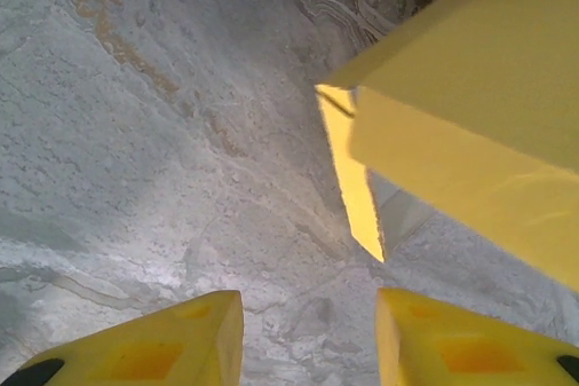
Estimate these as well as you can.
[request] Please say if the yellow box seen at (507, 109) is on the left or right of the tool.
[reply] right
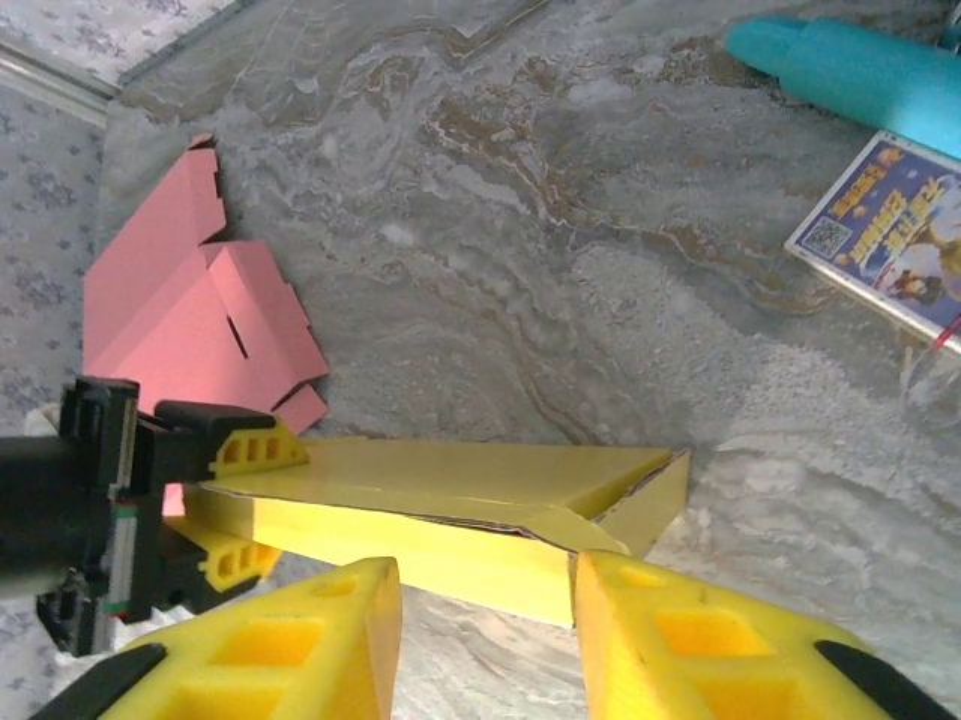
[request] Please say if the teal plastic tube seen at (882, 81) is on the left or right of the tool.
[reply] right
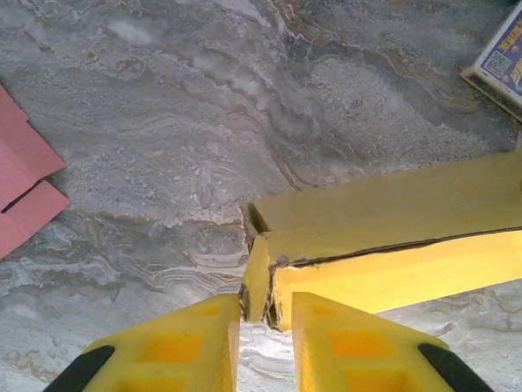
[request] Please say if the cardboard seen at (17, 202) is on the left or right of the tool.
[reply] left
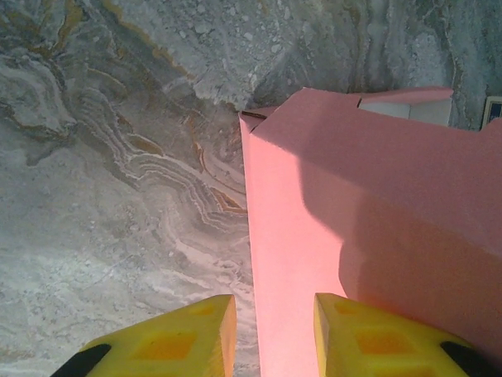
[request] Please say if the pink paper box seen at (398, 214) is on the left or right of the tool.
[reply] right
